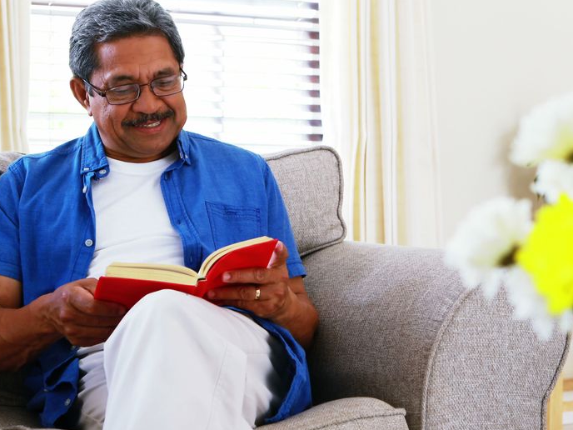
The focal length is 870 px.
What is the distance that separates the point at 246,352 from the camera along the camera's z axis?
1461 millimetres

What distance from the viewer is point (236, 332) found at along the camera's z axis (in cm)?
145

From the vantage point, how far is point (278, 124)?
10.5ft

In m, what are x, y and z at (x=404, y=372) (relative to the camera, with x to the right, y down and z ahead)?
(0.20, 0.27, 1.48)

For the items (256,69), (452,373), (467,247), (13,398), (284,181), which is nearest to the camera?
(467,247)

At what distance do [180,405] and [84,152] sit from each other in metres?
0.83

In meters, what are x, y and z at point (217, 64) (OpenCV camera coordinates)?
(-0.24, -0.54, 3.13)

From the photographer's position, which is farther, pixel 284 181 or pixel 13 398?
pixel 284 181

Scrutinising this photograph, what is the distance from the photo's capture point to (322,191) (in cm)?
207

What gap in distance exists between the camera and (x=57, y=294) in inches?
60.7

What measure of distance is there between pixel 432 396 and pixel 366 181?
1626mm

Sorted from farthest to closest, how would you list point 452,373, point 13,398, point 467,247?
point 13,398
point 452,373
point 467,247

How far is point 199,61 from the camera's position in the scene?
3102 millimetres

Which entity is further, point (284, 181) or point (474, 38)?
point (474, 38)

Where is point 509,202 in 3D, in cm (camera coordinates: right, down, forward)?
(13, -1, 49)

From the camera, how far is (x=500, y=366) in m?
1.50

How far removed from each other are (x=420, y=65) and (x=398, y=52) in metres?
0.09

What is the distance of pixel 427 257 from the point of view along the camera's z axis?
163 centimetres

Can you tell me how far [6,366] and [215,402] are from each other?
1.98 feet

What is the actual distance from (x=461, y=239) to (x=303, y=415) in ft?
3.35

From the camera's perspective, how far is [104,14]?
6.09 feet

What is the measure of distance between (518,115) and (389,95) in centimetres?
65

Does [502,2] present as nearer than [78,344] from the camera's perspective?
No
